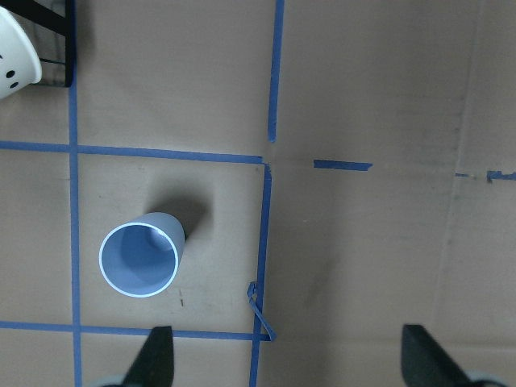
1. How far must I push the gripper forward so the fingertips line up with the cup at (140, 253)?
Around 28.9 cm to go.
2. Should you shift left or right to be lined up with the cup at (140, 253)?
Left, I think.
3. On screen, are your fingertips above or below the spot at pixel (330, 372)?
In the camera image, the fingertips are above the spot at pixel (330, 372).
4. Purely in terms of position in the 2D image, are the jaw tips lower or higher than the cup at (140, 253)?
The jaw tips are lower in the 2D image.
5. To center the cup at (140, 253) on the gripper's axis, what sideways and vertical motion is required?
You'd move 15.8 cm left and 4.4 cm down.
